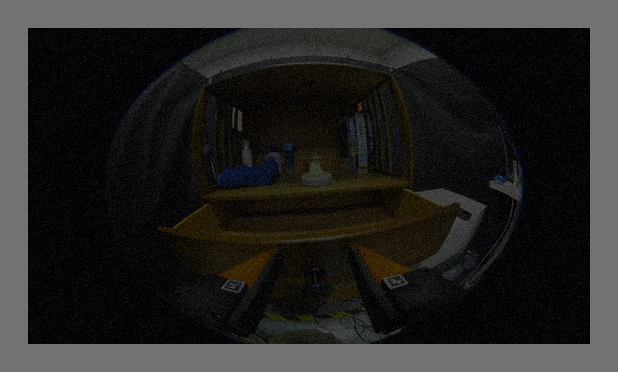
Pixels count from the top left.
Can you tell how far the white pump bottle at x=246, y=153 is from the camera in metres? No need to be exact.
roughly 0.54 meters
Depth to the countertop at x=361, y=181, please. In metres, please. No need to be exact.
roughly 0.37 meters
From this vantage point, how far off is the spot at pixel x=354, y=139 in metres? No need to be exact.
roughly 0.46 meters
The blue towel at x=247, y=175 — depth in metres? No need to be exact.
roughly 0.36 meters
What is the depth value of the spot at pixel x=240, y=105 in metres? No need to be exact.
roughly 0.45 meters
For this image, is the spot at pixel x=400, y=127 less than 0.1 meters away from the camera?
no
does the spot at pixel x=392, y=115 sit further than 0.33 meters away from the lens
yes
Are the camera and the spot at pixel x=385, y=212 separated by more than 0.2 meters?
yes
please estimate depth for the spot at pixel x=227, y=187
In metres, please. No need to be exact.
roughly 0.37 meters
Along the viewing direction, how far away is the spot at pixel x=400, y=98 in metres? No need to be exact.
roughly 0.25 meters
